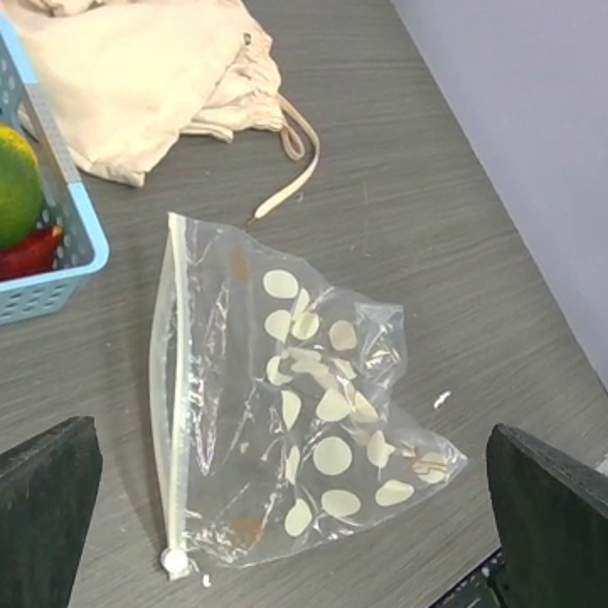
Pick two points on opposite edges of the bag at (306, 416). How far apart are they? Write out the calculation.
Actual size: about 22.6 cm
Edge pixels: (295, 257), (316, 545)
Apparent size = sqrt((316 - 295)^2 + (545 - 257)^2) = 289 px
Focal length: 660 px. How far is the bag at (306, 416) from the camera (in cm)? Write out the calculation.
Depth = focal length * actual size / apparent size = 660 * 22.6 / 289 = 51.6 cm
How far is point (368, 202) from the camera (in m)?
0.72
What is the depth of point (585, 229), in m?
0.86
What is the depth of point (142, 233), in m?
0.55
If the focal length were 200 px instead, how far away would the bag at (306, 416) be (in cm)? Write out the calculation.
Depth = focal length * actual size / apparent size = 200 * 22.6 / 289 = 15.6 cm
